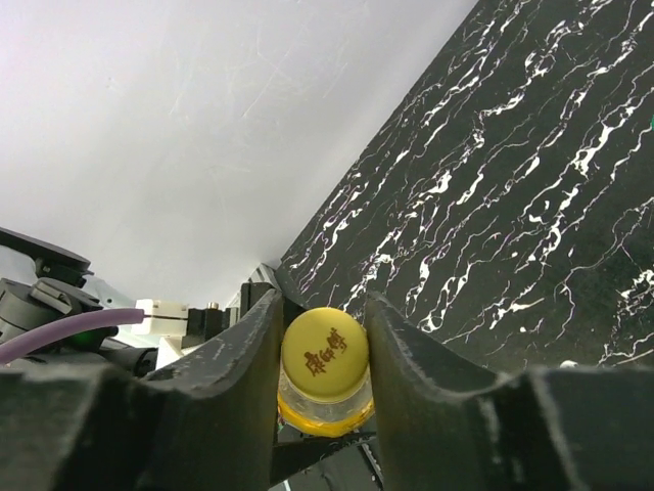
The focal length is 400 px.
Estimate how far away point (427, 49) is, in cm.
76.8
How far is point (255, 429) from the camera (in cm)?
9.2
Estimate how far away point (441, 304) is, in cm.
50.2
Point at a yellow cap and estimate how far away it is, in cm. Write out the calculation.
Position in the image: (325, 342)
Edge pixels: (325, 308), (325, 401)
Size in the image = 401 - 308 = 93 px
True size ≈ 3.0 cm
Distance from the camera = focal length * true size / size in the image = 400 * 3.0 / 93 = 12.9 cm
